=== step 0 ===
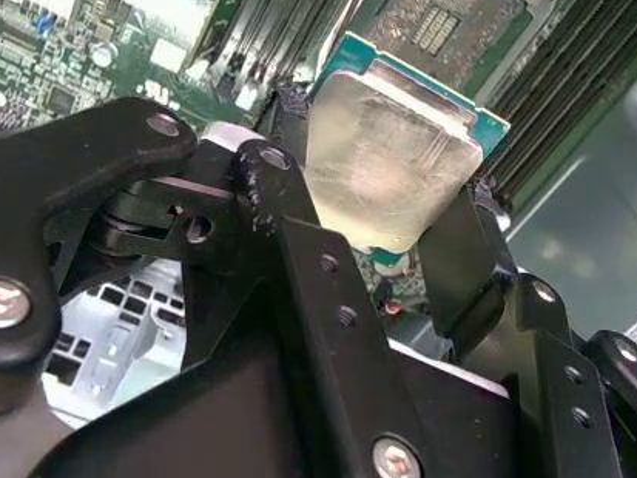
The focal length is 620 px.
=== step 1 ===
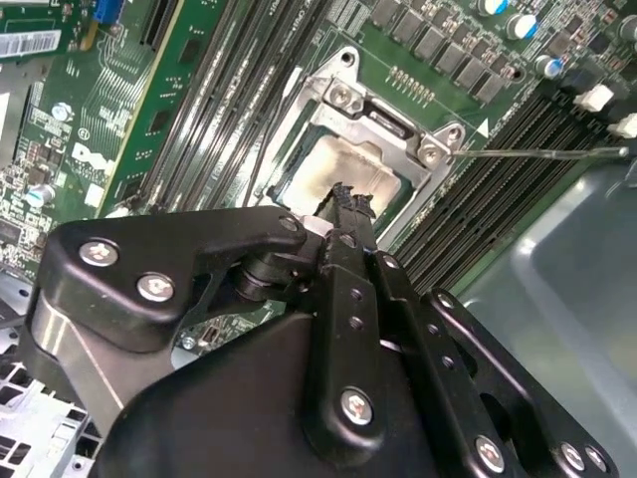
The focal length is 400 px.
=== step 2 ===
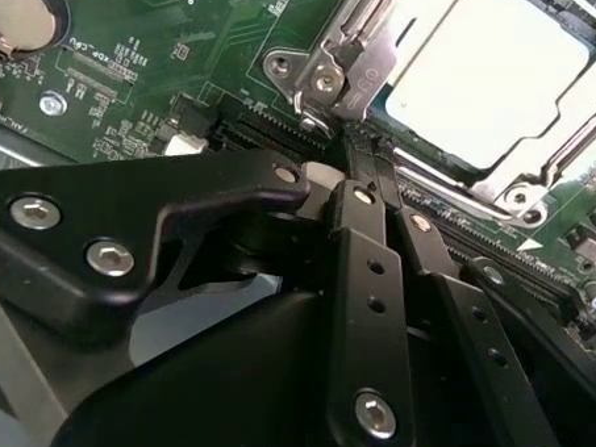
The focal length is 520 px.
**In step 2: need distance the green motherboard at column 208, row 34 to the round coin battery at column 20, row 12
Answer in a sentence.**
The vector from the green motherboard at column 208, row 34 to the round coin battery at column 20, row 12 has a length of 0.048m.

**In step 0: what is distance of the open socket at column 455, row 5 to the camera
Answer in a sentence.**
The estimated depth of the open socket at column 455, row 5 from the camera is 0.244m.

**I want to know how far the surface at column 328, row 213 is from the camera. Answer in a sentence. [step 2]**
The camera is separated from the surface at column 328, row 213 by 0.115m.

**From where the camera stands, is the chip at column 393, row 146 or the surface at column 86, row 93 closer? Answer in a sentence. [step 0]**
Measured from the camera, the closer of the chip at column 393, row 146 and the surface at column 86, row 93 is the chip at column 393, row 146.

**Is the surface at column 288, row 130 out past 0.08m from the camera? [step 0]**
Yes

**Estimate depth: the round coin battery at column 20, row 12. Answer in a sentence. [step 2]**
Measured from the camera, the round coin battery at column 20, row 12 is 0.135m away.

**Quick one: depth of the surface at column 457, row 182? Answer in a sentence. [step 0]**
The surface at column 457, row 182 has a depth from the camera of 0.147m.

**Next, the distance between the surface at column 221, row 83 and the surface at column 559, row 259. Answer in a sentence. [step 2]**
The vector from the surface at column 221, row 83 to the surface at column 559, row 259 has a length of 0.127m.

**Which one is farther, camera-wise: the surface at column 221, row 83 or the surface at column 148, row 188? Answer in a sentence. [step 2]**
For the surface at column 221, row 83 versus the surface at column 148, row 188, the deeper object is the surface at column 221, row 83.

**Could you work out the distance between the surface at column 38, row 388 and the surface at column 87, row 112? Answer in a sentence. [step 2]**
The 3D distance between the surface at column 38, row 388 and the surface at column 87, row 112 comes to 0.110m.

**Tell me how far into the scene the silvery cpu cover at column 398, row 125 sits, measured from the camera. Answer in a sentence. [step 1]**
The camera is separated from the silvery cpu cover at column 398, row 125 by 0.167m.

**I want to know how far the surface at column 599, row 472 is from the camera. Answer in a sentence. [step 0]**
The distance between the lens and the surface at column 599, row 472 is 0.077m.

